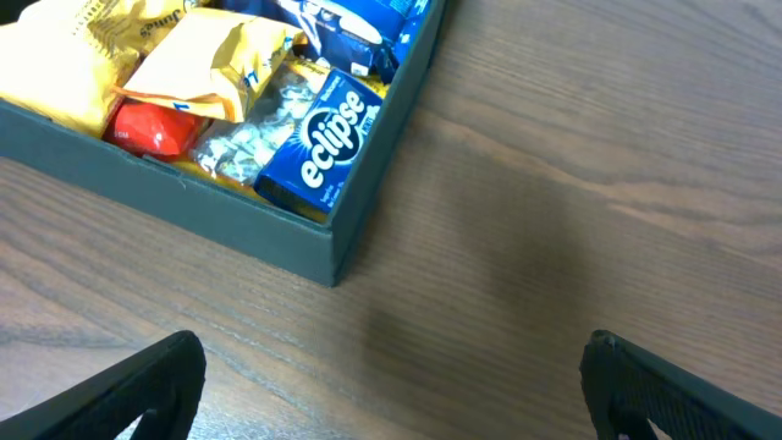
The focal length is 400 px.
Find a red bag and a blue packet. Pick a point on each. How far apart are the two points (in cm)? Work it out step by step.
Red bag: at (150, 128), depth ≈ 18.5 cm
Blue packet: at (302, 176), depth ≈ 17.1 cm
Offset in the image plane ≈ 7.9 cm
Depth offset = 18.5 - 17.1 = 1.4 cm
Straight-line distance = sqrt(offset in the image plane^2 + depth offset^2) = sqrt(7.9^2 + 1.4^2) = 8.0 cm
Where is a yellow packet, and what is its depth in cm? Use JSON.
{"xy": [204, 72], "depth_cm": 17.0}
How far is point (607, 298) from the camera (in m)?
0.233
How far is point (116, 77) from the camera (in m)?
0.179
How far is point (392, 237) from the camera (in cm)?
23.2
